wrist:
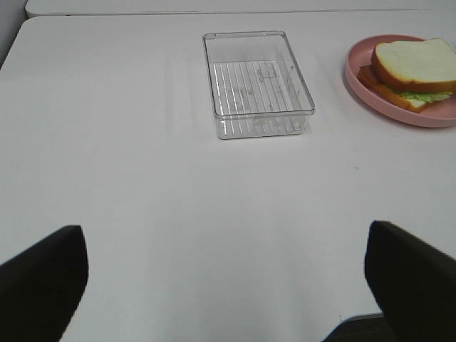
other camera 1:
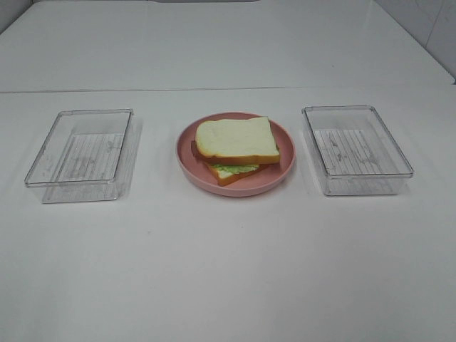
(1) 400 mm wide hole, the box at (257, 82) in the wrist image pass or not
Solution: yep
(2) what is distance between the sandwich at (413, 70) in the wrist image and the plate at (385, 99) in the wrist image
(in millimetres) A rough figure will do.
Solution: 55 mm
